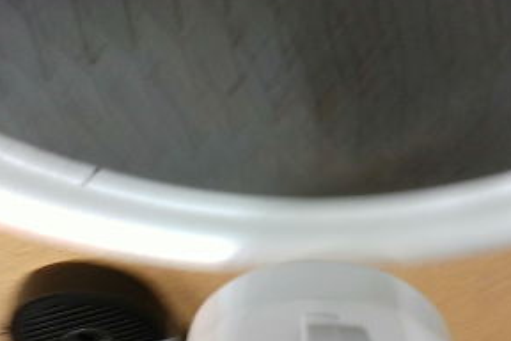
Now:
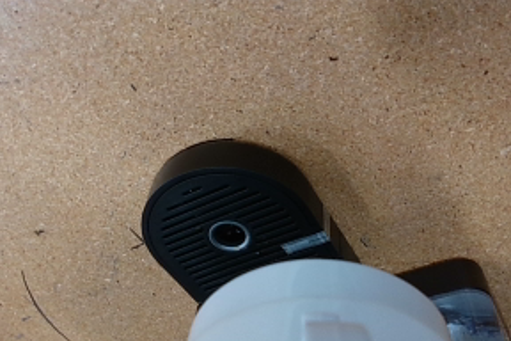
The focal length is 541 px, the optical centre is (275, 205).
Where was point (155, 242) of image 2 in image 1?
[18, 340]
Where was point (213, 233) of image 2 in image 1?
[70, 337]
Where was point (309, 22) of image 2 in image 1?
hidden
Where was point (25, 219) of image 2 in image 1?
out of view
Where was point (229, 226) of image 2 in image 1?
[85, 332]
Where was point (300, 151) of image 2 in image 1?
[154, 272]
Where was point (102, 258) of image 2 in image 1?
out of view
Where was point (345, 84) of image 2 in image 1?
hidden
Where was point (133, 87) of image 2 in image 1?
hidden
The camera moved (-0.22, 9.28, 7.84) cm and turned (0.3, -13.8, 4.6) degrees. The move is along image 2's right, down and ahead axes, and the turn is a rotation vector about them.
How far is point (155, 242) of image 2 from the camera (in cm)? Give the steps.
Match in image 1: (18, 340)
Lens distortion: small
With the camera's turn undone = (18, 340) rotated by (-0.3, 13.8, -4.6) degrees = (174, 346)
Shift in y = 346 − 242 = 104 px
Pixels from centre = 346 − 205 = 141 px
Depth = (focal length × move down − pixels from centre × move ahead) / shift = (541 × 9.28 − 141 × 7.84) / 104 = (5020.48 − 1105.44) / 104 = 3915.04 / 104 = 37.6 cm
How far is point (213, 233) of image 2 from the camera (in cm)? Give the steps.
Match in image 1: (70, 337)
Lens distortion: small
With the camera's turn undone = (70, 337) rotated by (-0.3, 13.8, -4.6) degrees = (219, 343)
Shift in y = 343 − 233 = 110 px
Pixels from centre = 343 − 205 = 138 px
Depth = (focal length × move down − pixels from centre × move ahead) / shift = (541 × 9.28 − 138 × 7.84) / 110 = (5020.48 − 1081.92) / 110 = 3938.56 / 110 = 35.8 cm
